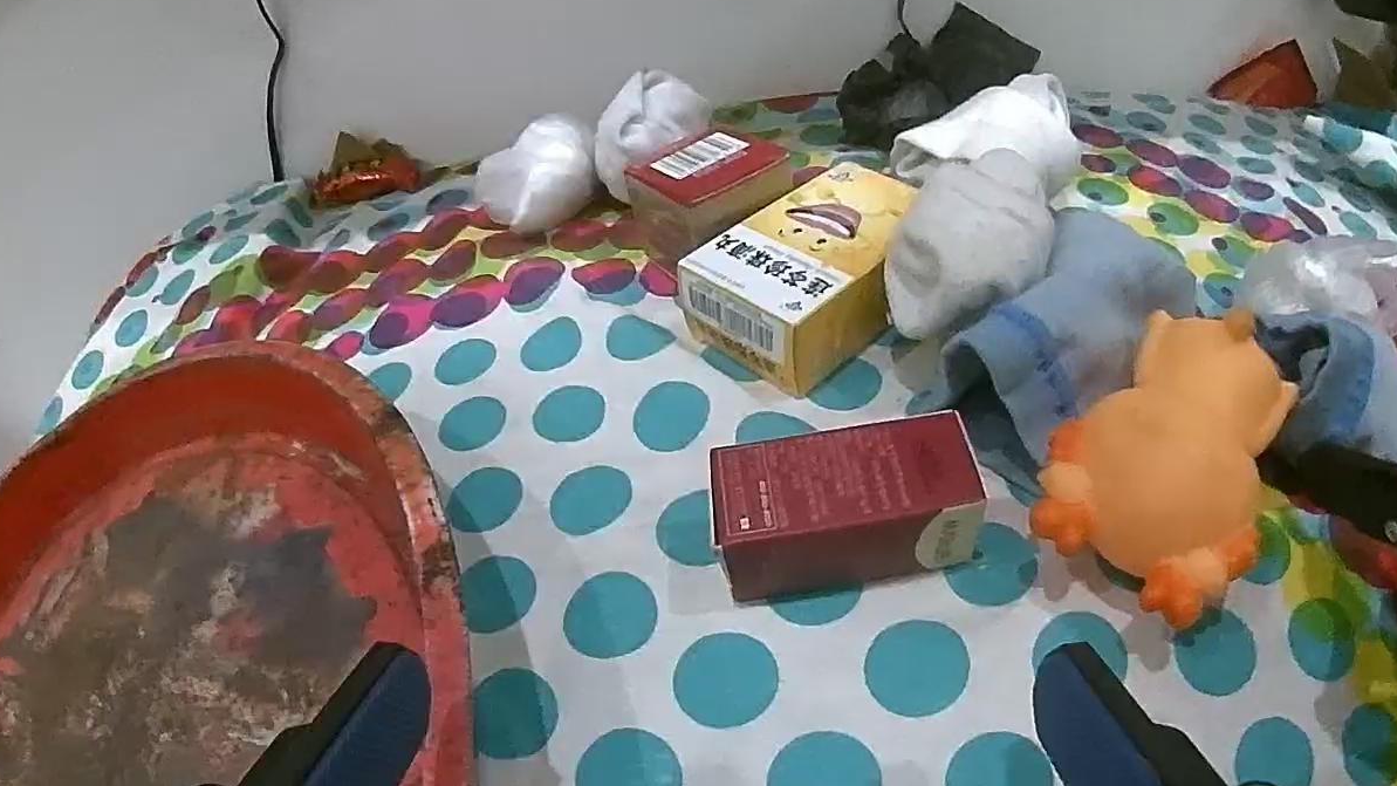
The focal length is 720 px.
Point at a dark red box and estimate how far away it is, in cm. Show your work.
Pixel: (847, 501)
Opposite edges: (713, 529), (984, 486)
Size in pixels = √((984 - 713)² + (529 - 486)²) = 274 px
Physical size ≈ 6.2 cm
Distance from the camera = focal length · physical size / size in pixels = 720 · 6.2 / 274 = 16.3 cm
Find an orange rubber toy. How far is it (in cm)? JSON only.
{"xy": [1169, 455], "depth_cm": 13.6}
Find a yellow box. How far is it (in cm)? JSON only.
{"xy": [794, 291], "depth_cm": 20.8}
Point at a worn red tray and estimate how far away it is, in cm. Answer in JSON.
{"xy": [150, 583], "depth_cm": 19.9}
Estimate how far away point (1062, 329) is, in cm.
16.7
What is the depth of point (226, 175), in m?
0.364
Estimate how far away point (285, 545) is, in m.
0.205
